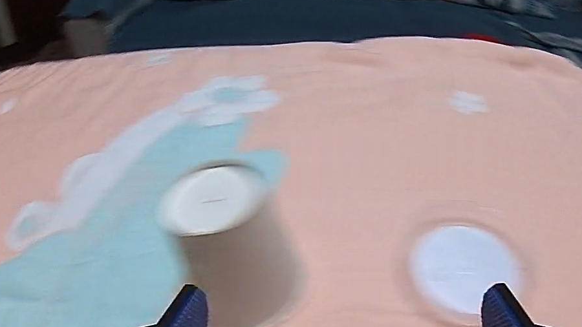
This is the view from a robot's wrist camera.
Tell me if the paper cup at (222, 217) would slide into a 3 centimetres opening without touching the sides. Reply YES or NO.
NO
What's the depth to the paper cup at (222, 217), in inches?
7.0
